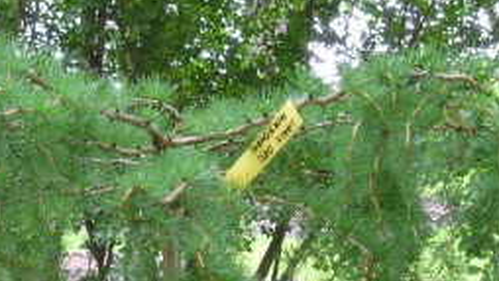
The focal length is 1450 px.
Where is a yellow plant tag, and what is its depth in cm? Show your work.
Location: (264, 148)
Edges: (230, 185), (295, 109)
Size in the image = √((295 - 230)² + (185 - 109)²) = 100 px
Real size ≈ 12.0 cm
Depth = focal length × real size / size in the image = 1450 × 12.0 / 100 = 174.0 cm
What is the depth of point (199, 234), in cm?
159.4
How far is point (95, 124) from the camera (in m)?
1.71
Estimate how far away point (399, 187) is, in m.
1.80
